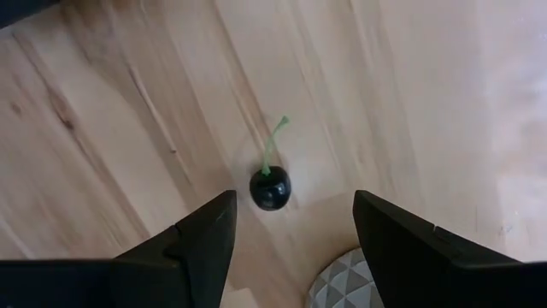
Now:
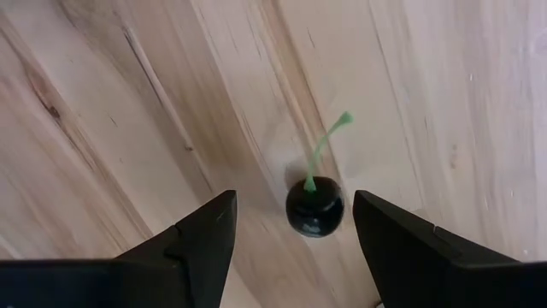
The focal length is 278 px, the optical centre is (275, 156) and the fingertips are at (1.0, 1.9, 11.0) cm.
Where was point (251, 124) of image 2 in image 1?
[218, 130]
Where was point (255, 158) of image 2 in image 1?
[222, 156]
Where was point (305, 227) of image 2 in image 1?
[263, 202]
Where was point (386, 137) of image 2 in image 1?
[313, 136]
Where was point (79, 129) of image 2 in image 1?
[87, 138]
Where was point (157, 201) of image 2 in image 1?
[148, 196]
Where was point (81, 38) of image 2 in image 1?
[96, 73]
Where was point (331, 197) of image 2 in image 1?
[281, 179]
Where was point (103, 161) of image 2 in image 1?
[106, 164]
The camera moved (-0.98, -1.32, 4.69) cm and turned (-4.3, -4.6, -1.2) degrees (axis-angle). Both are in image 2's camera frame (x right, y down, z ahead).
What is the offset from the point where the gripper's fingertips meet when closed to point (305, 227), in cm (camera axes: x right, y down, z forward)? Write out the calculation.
Same point in image 1: (263, 202)
Lens distortion: small
Corrected for the turn = (263, 202) rotated by (4.3, 4.6, 1.2) degrees = (285, 181)
Shift in y = 181 − 227 = -46 px
Pixels from centre = 181 − 156 = 25 px
Depth = (focal length × move down − pixels from centre × move ahead) / shift = (278 × (-1.32) − 25 × 4.69) / (-46) = (-366.96 − 117.25) / (-46) = -484.21 / (-46) = 10.5 cm
Right of the camera = (x − centre x) × depth / focal length = (305 − 275) × 10.5 / 278 = 1.1 cm
Down from the camera = (y − centre y) × depth / focal length = (227 − 156) × 10.5 / 278 = 2.7 cm
From the fingertips = (right, down, depth) − fingertips = (1.1, 2.7, 10.5) − (1.0, 1.9, 11.0) = (0.1, 0.8, -0.5) cm
Would closing now pinch that exact spot? yes
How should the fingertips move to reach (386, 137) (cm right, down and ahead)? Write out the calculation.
Same point in image 1: (313, 136)
Lens distortion: small
Corrected for the turn = (313, 136) rotated by (4.3, 4.6, 1.2) degrees = (337, 115)
Shift in x = 337 − 386 = -49 px
Pixels from centre = 337 − 275 = 62 px
Depth = (focal length × move right − pixels from centre × move ahead) / shift = (278 × (-0.98) − 62 × 4.69) / (-49) = (-272.44 − 290.78) / (-49) = -563.22 / (-49) = 11.5 cm
Right of the camera = (x − centre x) × depth / focal length = (386 − 275) × 11.5 / 278 = 4.6 cm
Down from the camera = (y − centre y) × depth / focal length = (137 − 156) × 11.5 / 278 = -0.8 cm
From the fingertips = (right, down, depth) − fingertips = (4.6, -0.8, 11.5) − (1.0, 1.9, 11.0) = (3.6, -2.7, 0.5) cm
Would closing now pinch that exact spot? no
